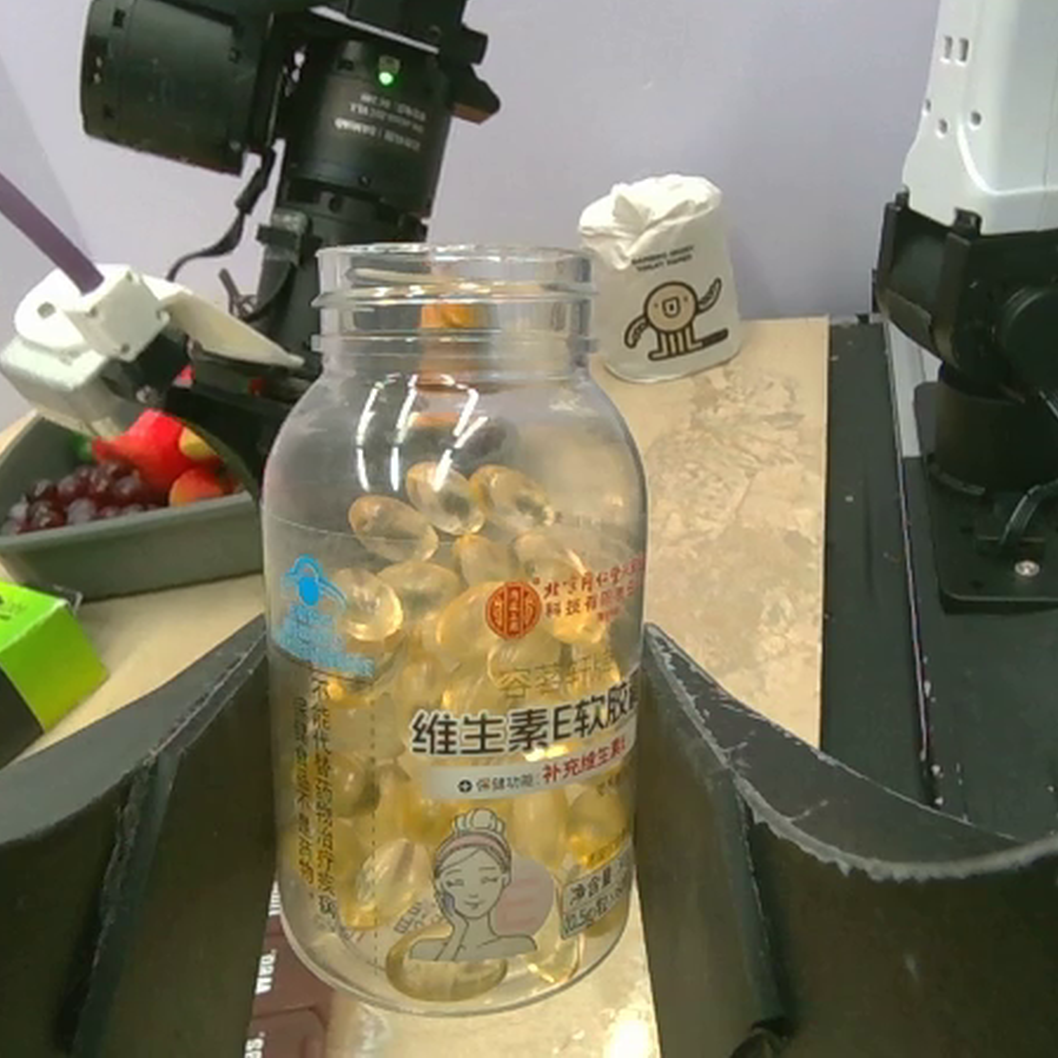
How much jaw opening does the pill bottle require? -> The span of the pill bottle from edge to edge is 4.7 centimetres.
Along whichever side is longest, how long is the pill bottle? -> The longest visible dimension of the pill bottle is 9.2 centimetres.
